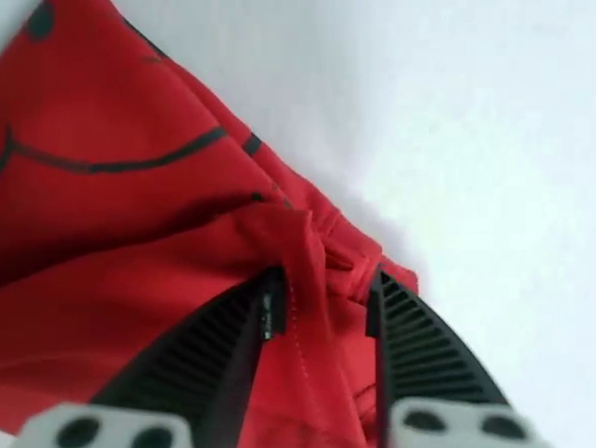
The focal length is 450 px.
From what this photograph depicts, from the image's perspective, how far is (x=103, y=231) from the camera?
140mm

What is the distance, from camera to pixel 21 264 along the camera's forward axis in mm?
142

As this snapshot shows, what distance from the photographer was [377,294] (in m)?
0.118

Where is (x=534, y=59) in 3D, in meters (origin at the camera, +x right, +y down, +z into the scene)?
(0.077, -0.053, 0.145)

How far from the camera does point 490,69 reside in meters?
0.145

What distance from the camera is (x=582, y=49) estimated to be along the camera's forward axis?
14.5 centimetres

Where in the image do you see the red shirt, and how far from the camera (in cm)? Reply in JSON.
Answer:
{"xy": [128, 228], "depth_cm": 14.0}

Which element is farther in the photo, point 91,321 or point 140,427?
point 91,321

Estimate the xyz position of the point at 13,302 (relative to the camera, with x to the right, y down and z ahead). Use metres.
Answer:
(-0.084, 0.023, 0.137)

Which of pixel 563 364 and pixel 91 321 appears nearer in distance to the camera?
pixel 91 321

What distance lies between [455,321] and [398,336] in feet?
0.260

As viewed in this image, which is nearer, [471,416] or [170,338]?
[471,416]

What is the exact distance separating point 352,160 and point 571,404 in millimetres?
136

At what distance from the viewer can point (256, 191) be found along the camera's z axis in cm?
13.8

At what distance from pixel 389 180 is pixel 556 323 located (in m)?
0.087

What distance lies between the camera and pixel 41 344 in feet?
0.456

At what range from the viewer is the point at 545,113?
15.0 centimetres

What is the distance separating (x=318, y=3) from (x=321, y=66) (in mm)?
18
